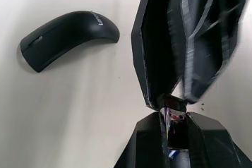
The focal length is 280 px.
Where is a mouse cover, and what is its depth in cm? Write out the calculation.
Pixel: (67, 37)
Endpoints: (22, 55), (110, 21)
Size in pixels = √((110 - 22)² + (55 - 21)²) = 94 px
Physical size ≈ 10.5 cm
Depth = focal length × physical size / size in pixels = 280 × 10.5 / 94 = 31.3 cm
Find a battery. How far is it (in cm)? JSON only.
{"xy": [171, 128], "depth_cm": 9.1}
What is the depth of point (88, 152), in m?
0.239
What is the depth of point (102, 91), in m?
0.282
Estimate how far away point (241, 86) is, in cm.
29.2
